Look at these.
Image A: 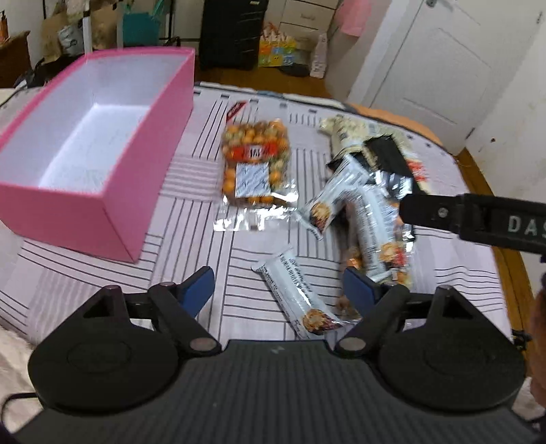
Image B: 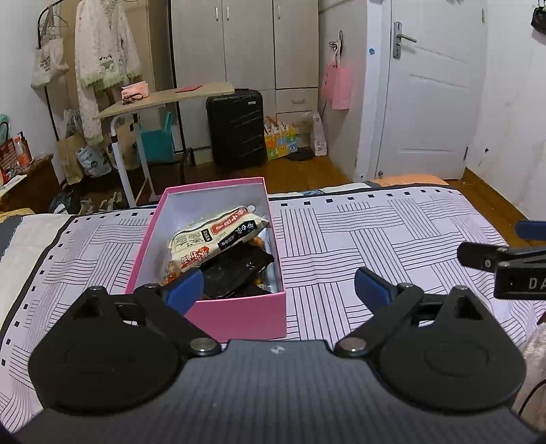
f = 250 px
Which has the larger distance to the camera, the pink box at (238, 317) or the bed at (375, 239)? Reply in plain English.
The more distant is the bed.
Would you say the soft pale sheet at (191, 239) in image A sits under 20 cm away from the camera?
no
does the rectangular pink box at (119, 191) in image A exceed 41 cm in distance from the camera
no
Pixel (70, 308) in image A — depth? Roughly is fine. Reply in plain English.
That's 18 cm.
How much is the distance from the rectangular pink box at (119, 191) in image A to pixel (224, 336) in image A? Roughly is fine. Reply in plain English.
About 15 cm apart.
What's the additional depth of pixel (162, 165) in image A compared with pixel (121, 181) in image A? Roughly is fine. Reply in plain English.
That's about 11 cm.
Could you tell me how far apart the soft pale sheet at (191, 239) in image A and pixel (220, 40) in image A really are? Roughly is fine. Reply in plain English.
I'd say 142 cm.
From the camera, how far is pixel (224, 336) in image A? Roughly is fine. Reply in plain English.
20 cm, roughly.
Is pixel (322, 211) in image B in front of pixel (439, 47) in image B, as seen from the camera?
yes
